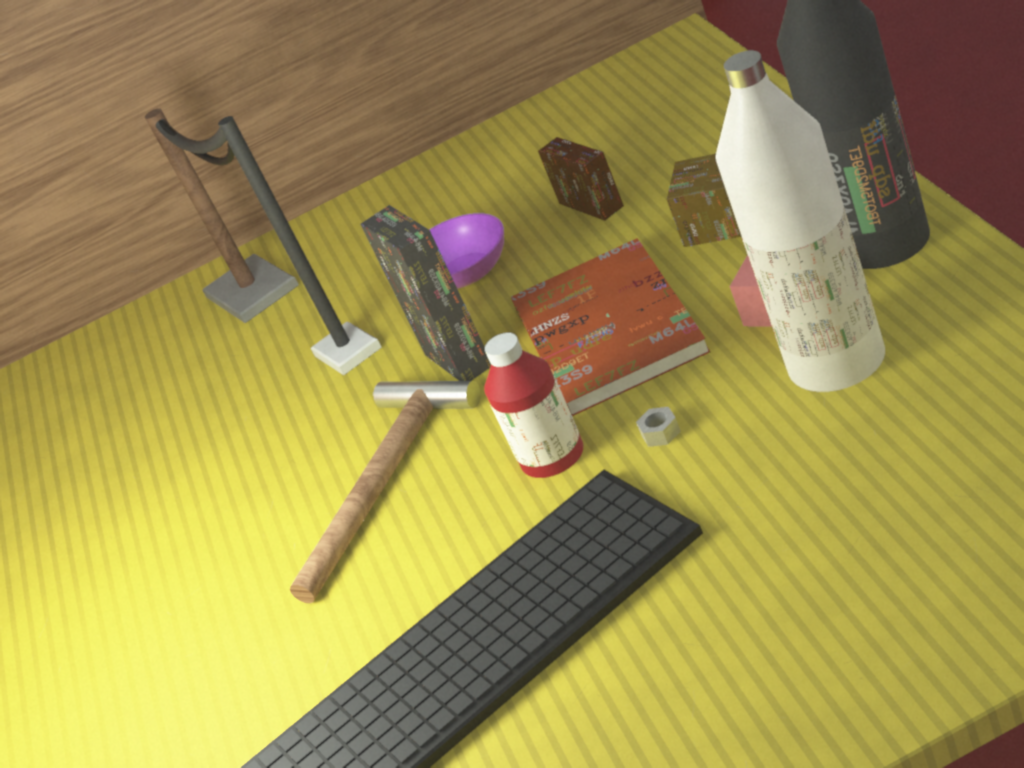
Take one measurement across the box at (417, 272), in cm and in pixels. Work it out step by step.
True span: about 19.1 cm
Endpoints: (385, 207), (470, 380)
Apparent span = sqrt((470 - 385)^2 + (380 - 207)^2) = 193 px
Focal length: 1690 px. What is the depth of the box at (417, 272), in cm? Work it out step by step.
Distance from the camera = focal length * true span / apparent span = 1690 * 19.1 / 193 = 167.2 cm
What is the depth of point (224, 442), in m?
1.76
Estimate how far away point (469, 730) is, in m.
1.31
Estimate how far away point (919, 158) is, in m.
2.90
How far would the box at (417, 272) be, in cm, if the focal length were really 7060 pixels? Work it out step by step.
Distance from the camera = focal length * true span / apparent span = 7060 * 19.1 / 193 = 698.7 cm
